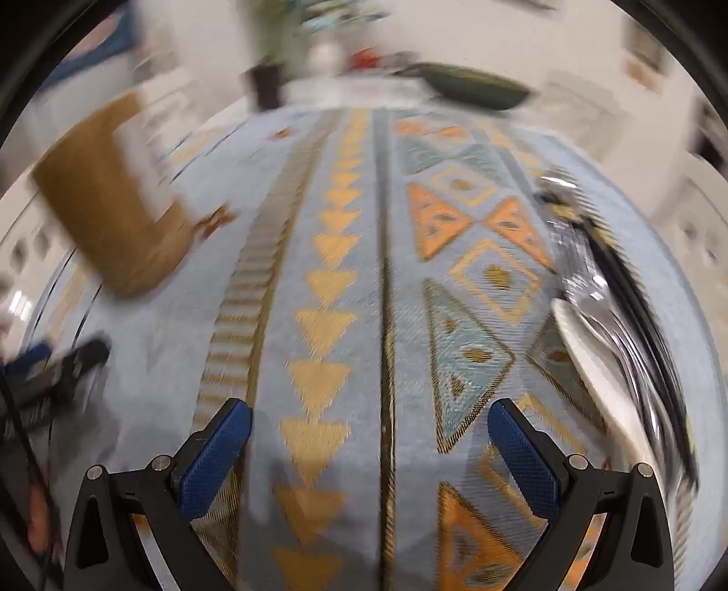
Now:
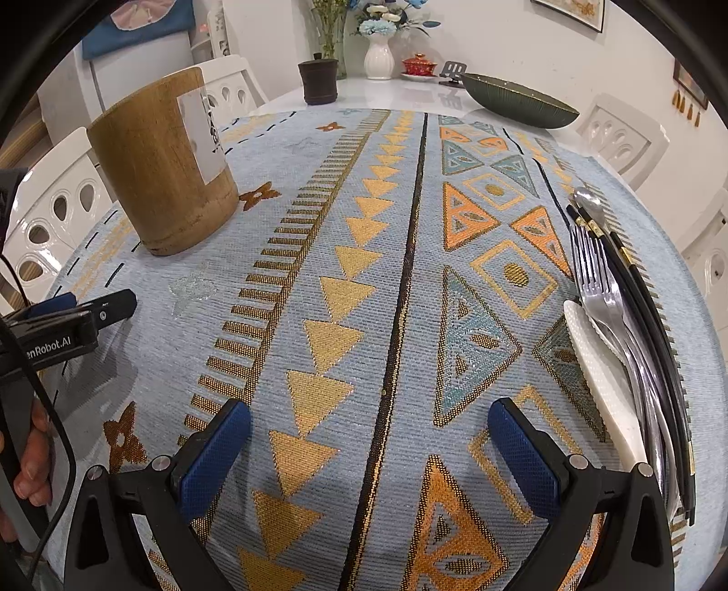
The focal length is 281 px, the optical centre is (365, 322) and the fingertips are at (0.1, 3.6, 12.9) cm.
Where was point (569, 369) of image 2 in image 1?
[564, 369]
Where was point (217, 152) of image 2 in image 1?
[162, 185]
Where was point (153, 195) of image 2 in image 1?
[104, 242]
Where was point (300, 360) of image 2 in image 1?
[290, 410]
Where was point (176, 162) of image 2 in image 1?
[123, 200]
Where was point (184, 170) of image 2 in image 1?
[133, 208]
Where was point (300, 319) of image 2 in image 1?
[283, 361]
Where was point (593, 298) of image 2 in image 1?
[577, 290]
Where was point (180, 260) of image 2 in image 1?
[145, 305]
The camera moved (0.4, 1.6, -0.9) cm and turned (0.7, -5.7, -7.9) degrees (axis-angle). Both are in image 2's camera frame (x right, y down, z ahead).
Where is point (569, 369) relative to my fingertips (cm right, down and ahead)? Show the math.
Match in image 1: (564, 369)
Lens distortion: too large to triangulate
Depth ≈ 11.5 cm
Right of the camera ≈ 10.5 cm
Down from the camera ≈ 2.4 cm
From the fingertips = (right, down, depth) - fingertips = (10.5, 2.4, 11.5) - (0.1, 3.6, 12.9) = (10.4, -1.2, -1.4) cm
Between the fingers? no
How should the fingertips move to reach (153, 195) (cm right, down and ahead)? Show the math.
Match in image 1: (104, 242)
Lens distortion: too large to triangulate
Depth ≈ 12.4 cm
Right of the camera ≈ -13.2 cm
Down from the camera ≈ -7.9 cm
From the fingertips = (right, down, depth) - fingertips = (-13.2, -7.9, 12.4) - (0.1, 3.6, 12.9) = (-13.3, -11.5, -0.5) cm
Between the fingers? no
